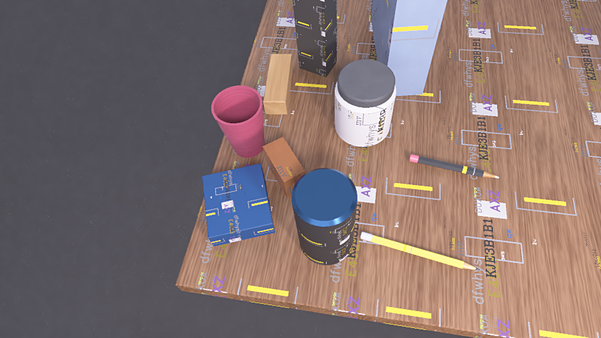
Comparing the can near (x=324, y=214) and the box near (x=283, y=164), the more distant object is the box.
Measured from the camera, the cup near (x=240, y=110) is 58 centimetres away.
The spot at pixel (x=227, y=35) appears at a camera distance of 207 centimetres.
How much farther the spot at pixel (x=2, y=170) is than the spot at pixel (x=483, y=265) from the camera: 124 centimetres.
The spot at pixel (x=422, y=81) lies at roughly 60 centimetres from the camera.
